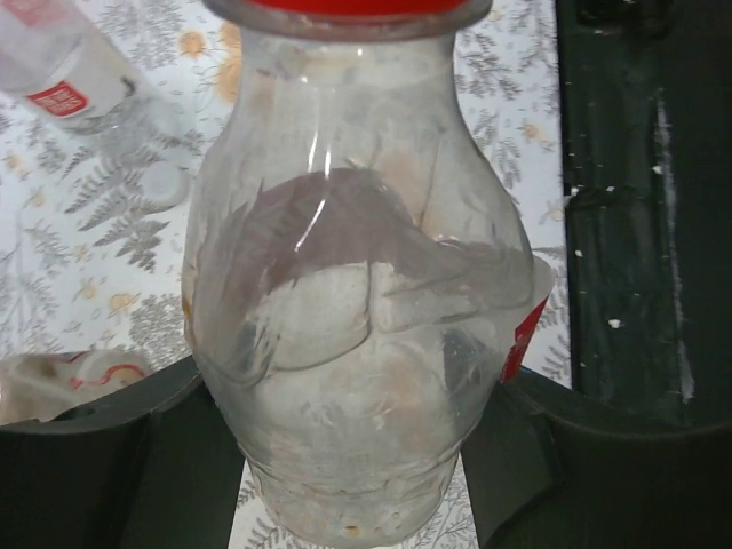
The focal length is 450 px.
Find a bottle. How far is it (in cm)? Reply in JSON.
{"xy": [62, 68], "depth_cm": 24.0}
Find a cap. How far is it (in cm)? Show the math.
Pixel: (164, 182)
Edge pixels: (142, 174), (185, 195)
Size in pixels = √((185 - 142)² + (195 - 174)²) = 48 px
Real size ≈ 3.5 cm
Distance from the camera = focal length × real size / size in pixels = 450 × 3.5 / 48 = 32.8 cm
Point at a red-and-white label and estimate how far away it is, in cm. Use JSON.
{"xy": [509, 368], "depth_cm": 10.2}
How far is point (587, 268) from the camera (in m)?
0.308
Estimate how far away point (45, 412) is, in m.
0.223
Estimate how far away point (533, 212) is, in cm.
31.3
